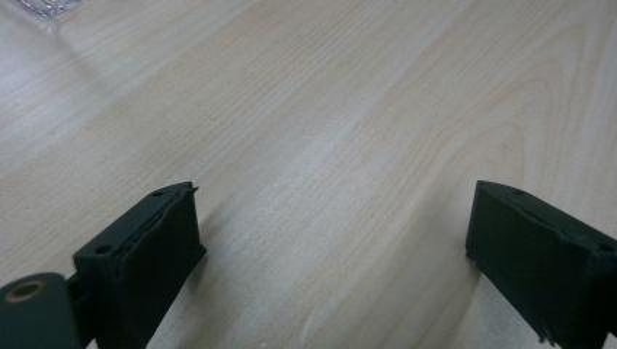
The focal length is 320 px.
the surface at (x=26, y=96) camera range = 128 millimetres
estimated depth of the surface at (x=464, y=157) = 118 millimetres
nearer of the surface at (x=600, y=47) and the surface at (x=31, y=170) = the surface at (x=31, y=170)
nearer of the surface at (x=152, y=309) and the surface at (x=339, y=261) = the surface at (x=152, y=309)
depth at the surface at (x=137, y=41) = 143 millimetres
